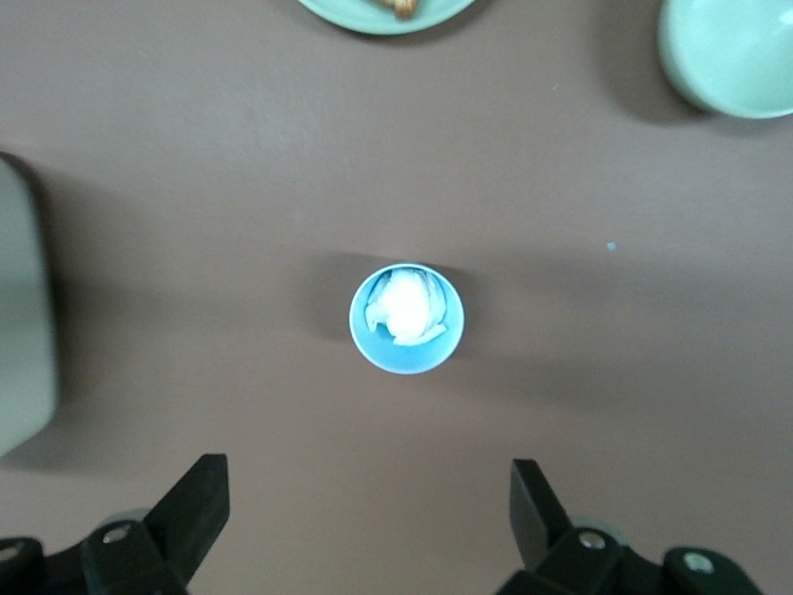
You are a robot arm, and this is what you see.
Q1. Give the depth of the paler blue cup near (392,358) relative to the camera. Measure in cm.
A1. 34.6

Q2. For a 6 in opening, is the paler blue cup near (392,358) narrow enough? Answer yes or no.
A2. yes

